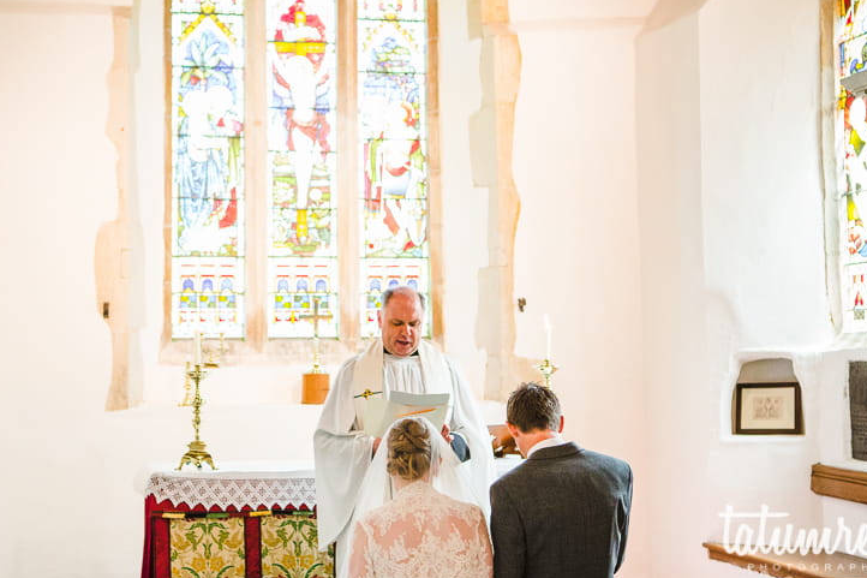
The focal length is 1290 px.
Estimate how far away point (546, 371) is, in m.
7.602
